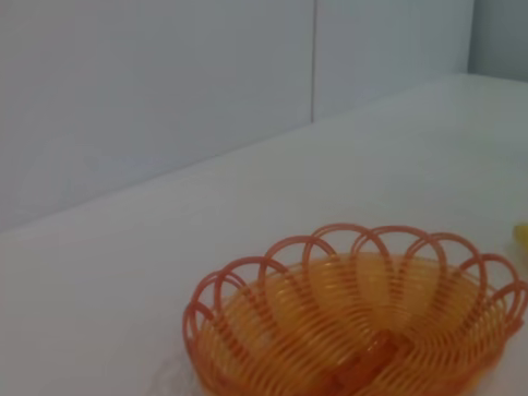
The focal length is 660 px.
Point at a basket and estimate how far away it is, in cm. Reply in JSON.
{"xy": [357, 324], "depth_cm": 34.9}
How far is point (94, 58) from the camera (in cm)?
50.0
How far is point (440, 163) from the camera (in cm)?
60.6
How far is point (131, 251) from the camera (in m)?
0.454
